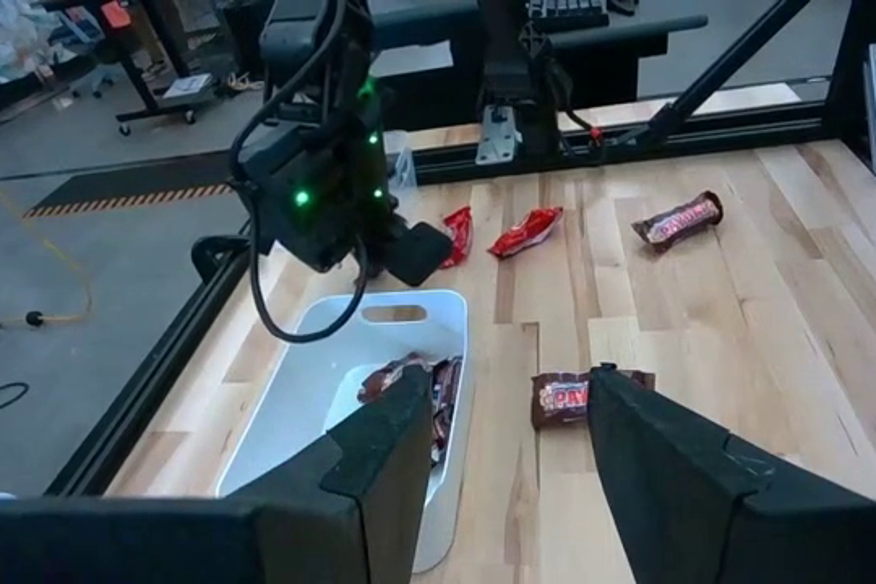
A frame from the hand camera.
**Question:** what is distance of the white tray at (309, 399) to the camera
Use inches.
**Answer:** 16.7 inches.

**Question:** Estimate the sideways and vertical offset of the white tray at (309, 399) from the gripper's line of sight. Use inches.
**Answer:** Left by 5.4 inches, then down by 6.6 inches.

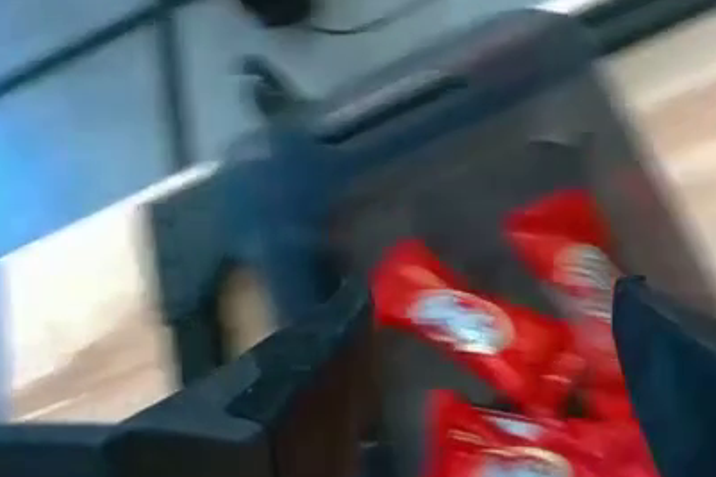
**Question:** what is distance of the red candy bar at (500, 338) to the camera
Use inches.
**Answer:** 8.5 inches.

**Question:** Estimate the sideways and vertical offset of the red candy bar at (500, 338) from the gripper's line of sight. Use inches.
**Answer:** Right by 0.4 inches, then down by 2.6 inches.

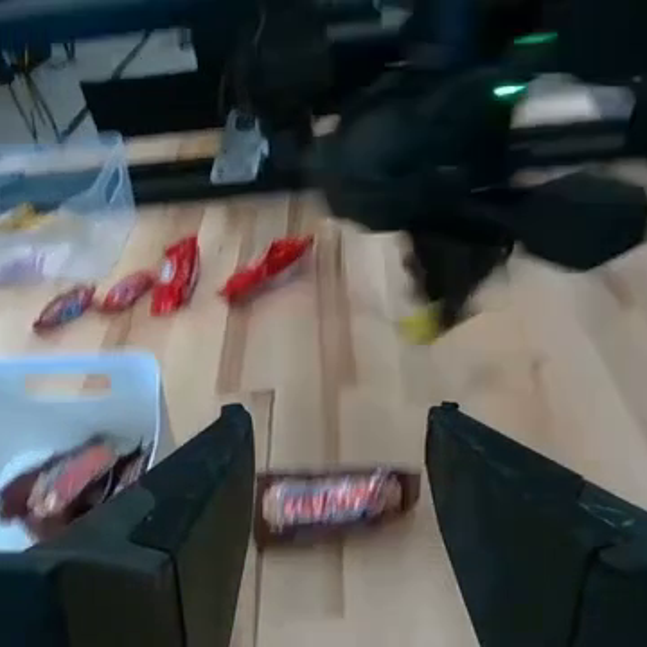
**Question:** what is distance of the red candy at (286, 252) to the camera
Use inches.
**Answer:** 19.5 inches.

